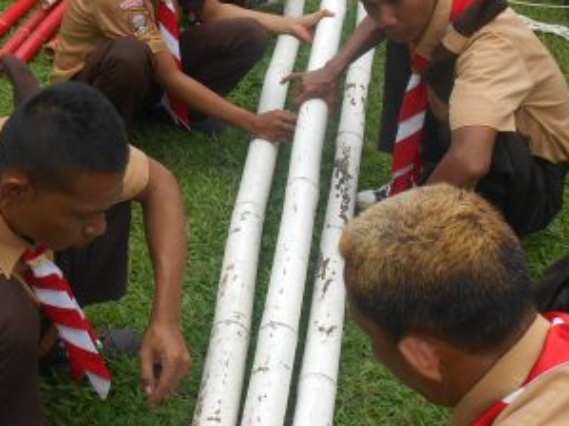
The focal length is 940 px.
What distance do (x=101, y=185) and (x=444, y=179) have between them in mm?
1407

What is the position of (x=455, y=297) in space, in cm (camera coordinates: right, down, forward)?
(32, 16, 174)

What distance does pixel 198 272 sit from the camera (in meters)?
3.65

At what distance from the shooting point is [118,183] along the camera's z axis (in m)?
2.33

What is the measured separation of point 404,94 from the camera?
3.92 meters

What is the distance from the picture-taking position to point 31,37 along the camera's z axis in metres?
5.00

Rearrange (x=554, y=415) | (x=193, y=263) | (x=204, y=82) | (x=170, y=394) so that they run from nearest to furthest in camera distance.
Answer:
(x=554, y=415) < (x=170, y=394) < (x=193, y=263) < (x=204, y=82)

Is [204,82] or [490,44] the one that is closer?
[490,44]

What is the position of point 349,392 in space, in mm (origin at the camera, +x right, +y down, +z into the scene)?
(218, 606, 3198)

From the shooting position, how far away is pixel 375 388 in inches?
126

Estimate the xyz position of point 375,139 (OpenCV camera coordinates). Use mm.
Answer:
(450, -362, 4619)

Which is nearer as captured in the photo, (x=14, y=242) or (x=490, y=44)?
(x=14, y=242)

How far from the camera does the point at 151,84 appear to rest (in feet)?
13.8

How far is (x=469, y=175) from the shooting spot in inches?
127

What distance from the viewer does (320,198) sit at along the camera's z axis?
415 centimetres

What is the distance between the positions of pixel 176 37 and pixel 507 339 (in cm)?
281

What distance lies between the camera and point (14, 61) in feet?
10.6

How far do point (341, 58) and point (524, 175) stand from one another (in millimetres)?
991

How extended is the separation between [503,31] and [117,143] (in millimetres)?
1691

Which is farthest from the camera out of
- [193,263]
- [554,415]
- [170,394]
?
[193,263]

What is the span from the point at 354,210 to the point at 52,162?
201 centimetres

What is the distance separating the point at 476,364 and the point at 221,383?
1187 mm

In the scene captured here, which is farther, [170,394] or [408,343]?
[170,394]
